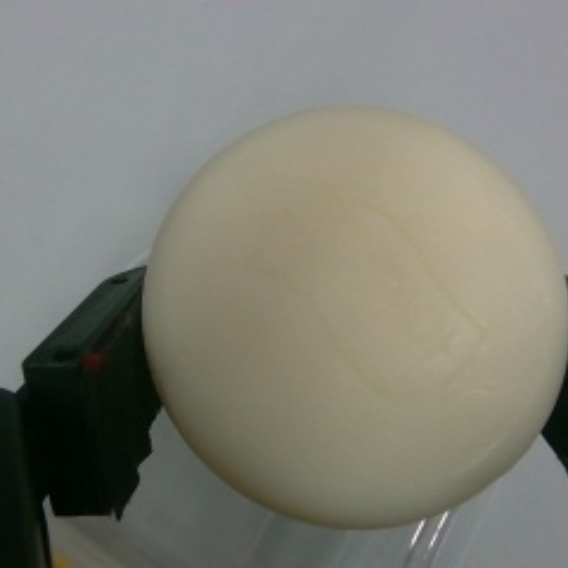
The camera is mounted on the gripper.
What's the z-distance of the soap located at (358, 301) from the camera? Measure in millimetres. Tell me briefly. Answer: The soap located at (358, 301) appears at a camera distance of 67 mm.
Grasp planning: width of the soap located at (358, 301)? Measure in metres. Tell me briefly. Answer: A gripper closing on the soap located at (358, 301) needs an opening of about 0.059 m.
